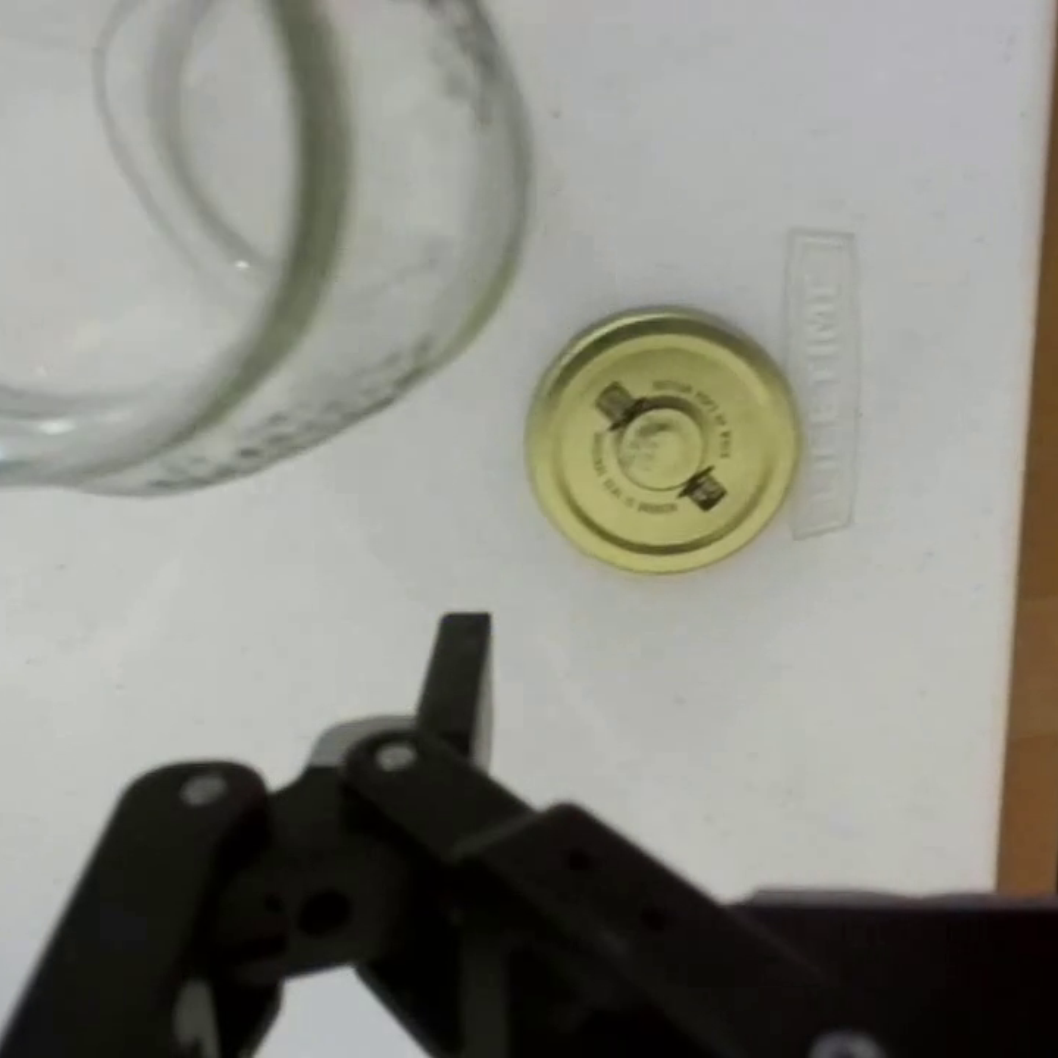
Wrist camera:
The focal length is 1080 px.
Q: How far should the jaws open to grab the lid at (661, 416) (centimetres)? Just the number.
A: 6.5
